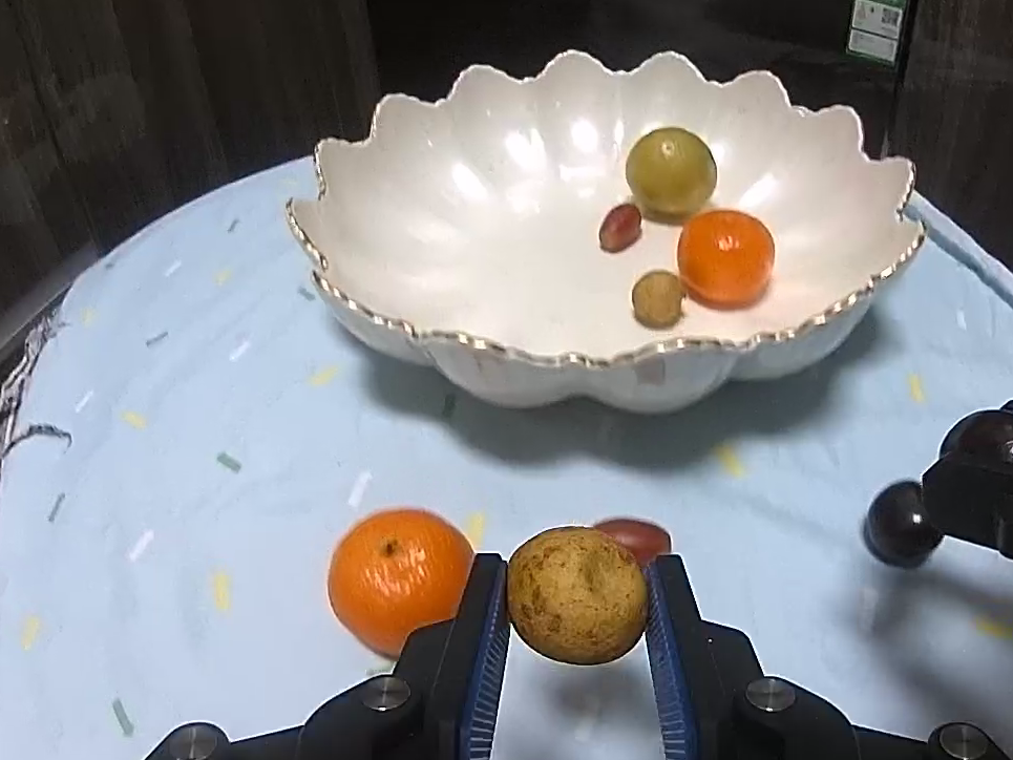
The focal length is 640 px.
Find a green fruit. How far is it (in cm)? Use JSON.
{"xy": [670, 171], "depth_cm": 30.9}
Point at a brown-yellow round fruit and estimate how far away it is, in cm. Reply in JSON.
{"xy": [575, 594], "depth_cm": 10.6}
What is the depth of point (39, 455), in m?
0.237
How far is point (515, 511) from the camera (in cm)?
22.3
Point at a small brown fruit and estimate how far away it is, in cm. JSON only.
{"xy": [656, 297], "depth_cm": 26.6}
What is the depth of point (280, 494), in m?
0.228
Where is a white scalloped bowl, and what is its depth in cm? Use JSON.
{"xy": [479, 243], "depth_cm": 33.1}
